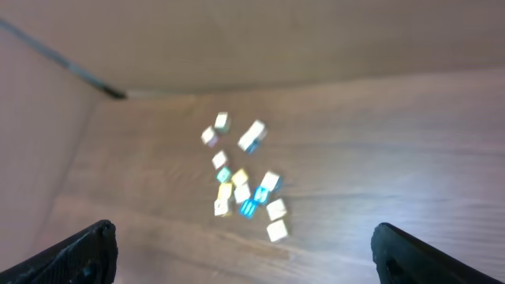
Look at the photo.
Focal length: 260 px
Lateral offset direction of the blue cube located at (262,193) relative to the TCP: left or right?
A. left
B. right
B

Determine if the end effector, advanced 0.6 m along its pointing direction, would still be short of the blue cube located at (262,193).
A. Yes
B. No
B

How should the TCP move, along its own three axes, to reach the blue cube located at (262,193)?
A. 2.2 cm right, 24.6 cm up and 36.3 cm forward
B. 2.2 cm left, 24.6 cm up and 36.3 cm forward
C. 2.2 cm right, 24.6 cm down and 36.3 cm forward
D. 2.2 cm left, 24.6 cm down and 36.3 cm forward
C

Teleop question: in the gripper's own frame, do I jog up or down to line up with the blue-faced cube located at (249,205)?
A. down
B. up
A

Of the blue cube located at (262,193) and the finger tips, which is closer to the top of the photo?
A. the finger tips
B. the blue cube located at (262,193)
B

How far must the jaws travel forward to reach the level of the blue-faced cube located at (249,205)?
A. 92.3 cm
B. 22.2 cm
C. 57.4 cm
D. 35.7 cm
D

